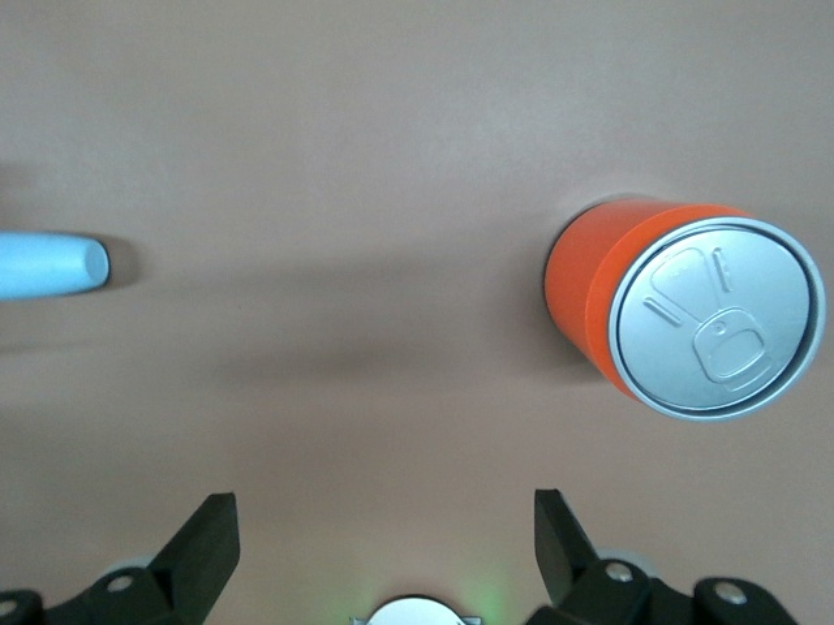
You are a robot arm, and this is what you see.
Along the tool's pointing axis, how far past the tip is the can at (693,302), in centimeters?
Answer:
~22.8 centimeters
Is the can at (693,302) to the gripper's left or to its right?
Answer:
right
